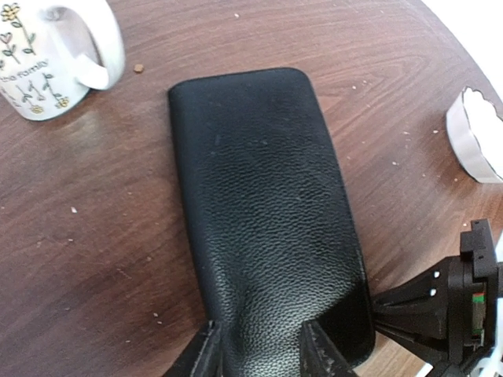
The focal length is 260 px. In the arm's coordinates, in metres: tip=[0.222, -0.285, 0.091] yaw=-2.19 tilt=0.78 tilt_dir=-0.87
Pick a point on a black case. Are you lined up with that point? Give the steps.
Black case: at (275, 247)
Going straight down, the gripper lands at: (240, 317)
Offset right in the picture ≈ 0.018 m
Offset up in the picture ≈ 0.040 m
Picture right, in the arm's axes = (cos(yaw), sin(yaw)) = (cos(-2.19), sin(-2.19)) = (-0.580, -0.814)
Picture up, in the arm's axes = (-sin(yaw), cos(yaw)) = (0.814, -0.580)
Move = offset right · picture right + offset up · picture up = 0.018 · (-0.580, -0.814) + 0.040 · (0.814, -0.580) = (0.022, -0.038) m
Target = tip + move = (0.222, -0.285) + (0.022, -0.038) = (0.244, -0.323) m
Length of the move = √(0.022² + (-0.038)²) = 0.044 m
Lined up (within 0.02 m)? 0.044 ≥ 0.02, so no
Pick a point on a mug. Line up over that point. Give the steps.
Mug: at (51, 38)
Going straight down, the gripper lands at: (240, 317)
Offset right in the picture ≈ -0.134 m
Offset up in the picture ≈ 0.144 m
Picture right, in the arm's axes = (cos(yaw), sin(yaw)) = (cos(-2.19), sin(-2.19)) = (-0.580, -0.814)
Picture up, in the arm's axes = (-sin(yaw), cos(yaw)) = (0.814, -0.580)
Move = offset right · picture right + offset up · picture up = -0.134 · (-0.580, -0.814) + 0.144 · (0.814, -0.580) = (0.195, 0.026) m
Target = tip + move = (0.222, -0.285) + (0.195, 0.026) = (0.417, -0.259) m
Length of the move = √(0.195² + 0.026²) = 0.197 m
Already lined up (within 0.02 m)? 0.197 ≥ 0.02, so no
